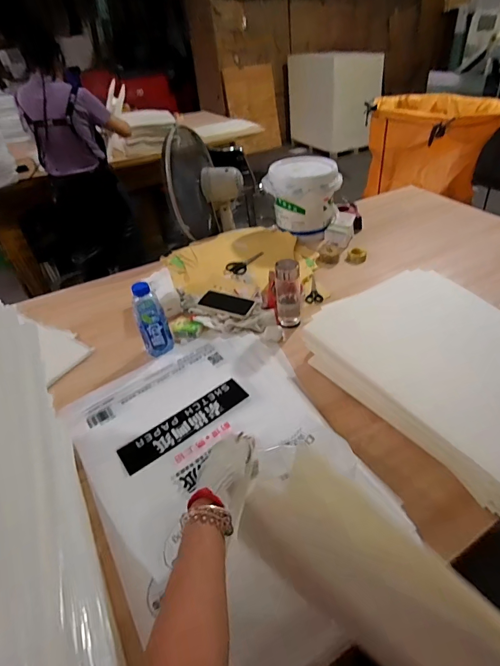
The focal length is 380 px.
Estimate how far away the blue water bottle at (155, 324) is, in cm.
91.4
